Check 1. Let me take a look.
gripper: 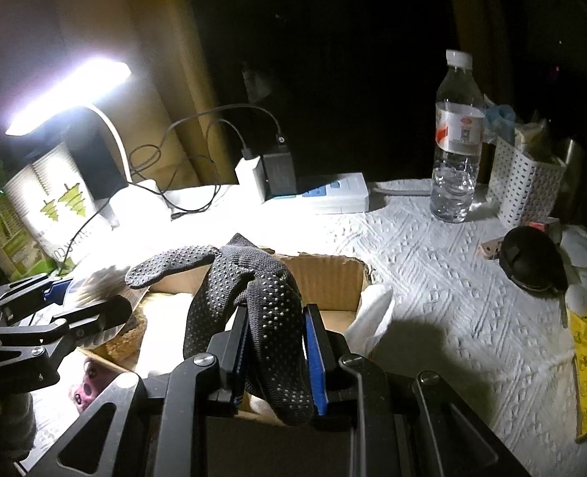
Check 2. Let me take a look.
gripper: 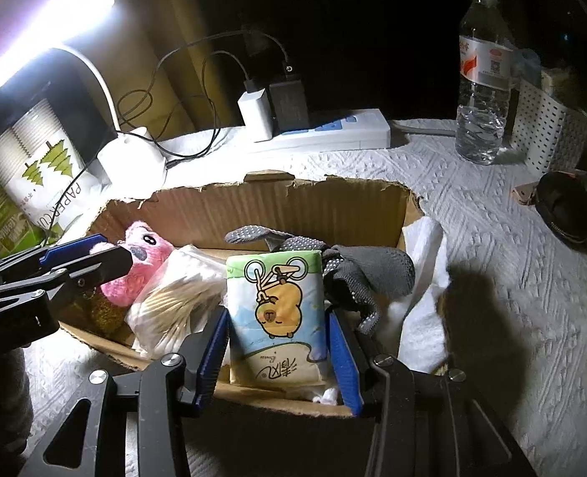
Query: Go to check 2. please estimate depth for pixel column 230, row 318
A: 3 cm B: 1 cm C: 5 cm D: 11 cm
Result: D
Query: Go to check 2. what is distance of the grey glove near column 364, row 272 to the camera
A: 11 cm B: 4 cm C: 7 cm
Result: A
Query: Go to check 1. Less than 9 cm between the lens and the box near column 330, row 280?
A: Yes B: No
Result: B
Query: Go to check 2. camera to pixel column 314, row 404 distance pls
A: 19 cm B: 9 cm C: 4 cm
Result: B
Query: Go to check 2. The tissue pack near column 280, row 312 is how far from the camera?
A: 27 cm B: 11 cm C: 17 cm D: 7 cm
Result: B
